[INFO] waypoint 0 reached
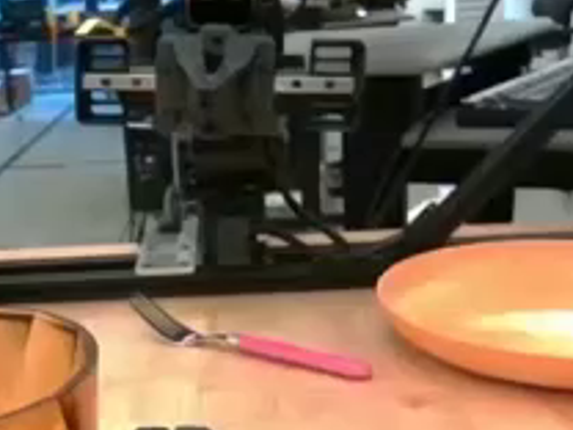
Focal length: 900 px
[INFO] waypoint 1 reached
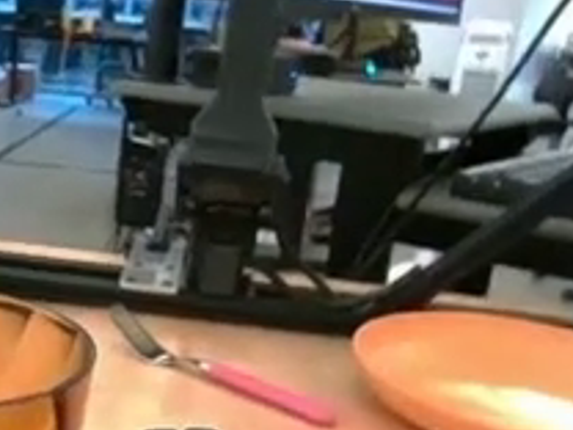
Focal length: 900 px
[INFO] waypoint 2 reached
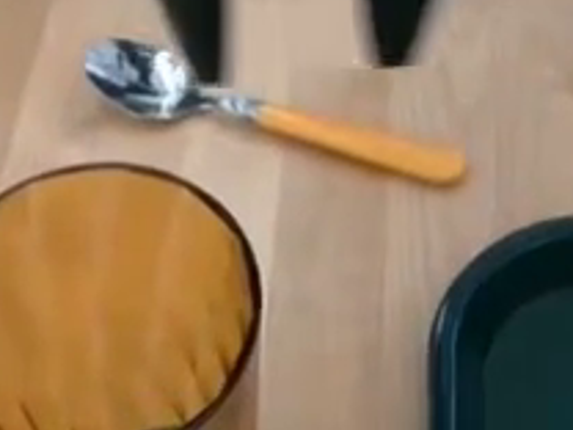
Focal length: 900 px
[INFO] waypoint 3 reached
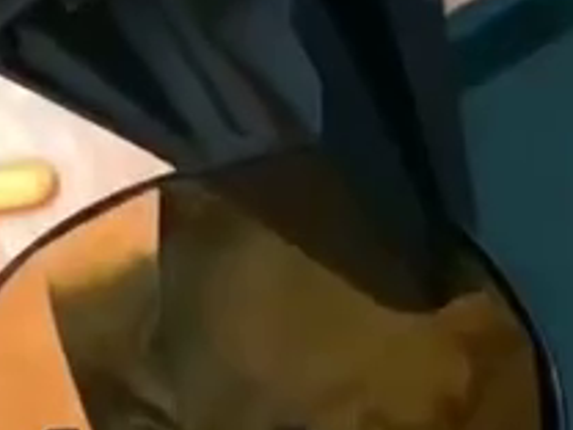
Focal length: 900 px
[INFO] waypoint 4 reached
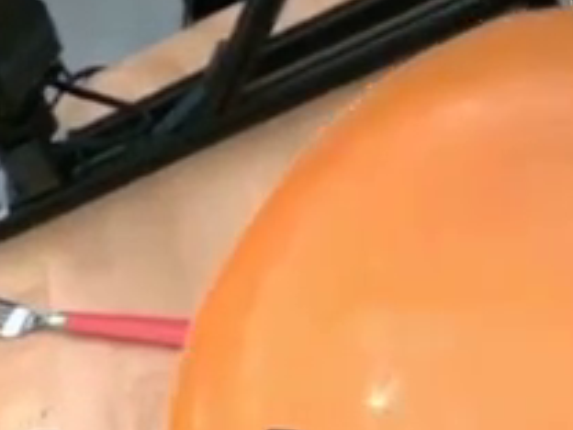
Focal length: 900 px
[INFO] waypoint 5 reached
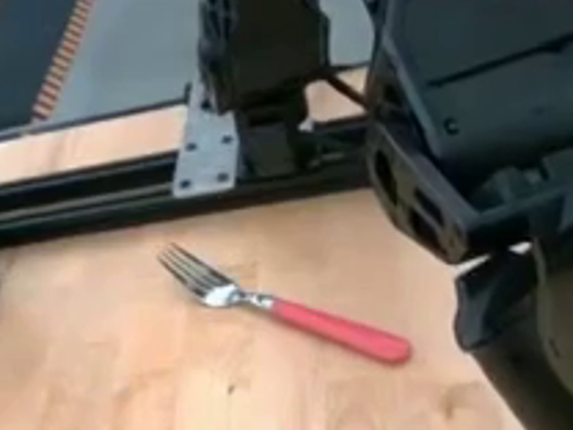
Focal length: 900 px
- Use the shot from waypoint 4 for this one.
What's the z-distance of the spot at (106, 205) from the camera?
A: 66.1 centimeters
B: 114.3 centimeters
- A
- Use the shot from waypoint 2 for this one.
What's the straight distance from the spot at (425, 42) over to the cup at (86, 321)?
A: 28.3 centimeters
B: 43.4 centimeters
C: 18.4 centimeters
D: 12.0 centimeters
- A
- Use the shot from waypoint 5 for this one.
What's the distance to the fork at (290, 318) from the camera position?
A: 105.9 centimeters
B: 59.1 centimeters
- B
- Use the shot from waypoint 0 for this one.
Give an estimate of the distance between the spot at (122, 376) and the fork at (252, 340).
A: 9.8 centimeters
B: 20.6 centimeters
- A
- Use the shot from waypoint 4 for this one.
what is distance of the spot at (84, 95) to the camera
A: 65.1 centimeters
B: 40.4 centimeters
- A
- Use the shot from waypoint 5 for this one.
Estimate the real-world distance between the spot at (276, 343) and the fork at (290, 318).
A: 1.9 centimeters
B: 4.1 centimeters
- A
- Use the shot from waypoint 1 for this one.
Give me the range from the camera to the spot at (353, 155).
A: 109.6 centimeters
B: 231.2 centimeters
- A
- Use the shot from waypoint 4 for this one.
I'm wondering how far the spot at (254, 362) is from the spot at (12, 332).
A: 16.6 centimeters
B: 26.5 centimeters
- B
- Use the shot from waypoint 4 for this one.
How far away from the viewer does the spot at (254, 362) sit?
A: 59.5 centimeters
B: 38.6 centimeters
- B
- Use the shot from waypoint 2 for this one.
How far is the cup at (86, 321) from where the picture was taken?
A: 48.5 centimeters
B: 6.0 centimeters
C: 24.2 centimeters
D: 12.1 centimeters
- C
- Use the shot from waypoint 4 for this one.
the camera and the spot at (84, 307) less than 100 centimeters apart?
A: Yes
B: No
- A
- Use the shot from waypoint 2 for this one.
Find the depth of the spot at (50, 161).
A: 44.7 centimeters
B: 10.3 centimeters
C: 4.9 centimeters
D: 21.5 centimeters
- A
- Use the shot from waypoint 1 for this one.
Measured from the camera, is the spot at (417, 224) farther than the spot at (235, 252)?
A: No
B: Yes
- B
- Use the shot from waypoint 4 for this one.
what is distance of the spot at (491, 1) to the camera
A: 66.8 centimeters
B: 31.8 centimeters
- A
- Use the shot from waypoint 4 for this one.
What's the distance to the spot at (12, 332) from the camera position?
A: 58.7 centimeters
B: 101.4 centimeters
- A
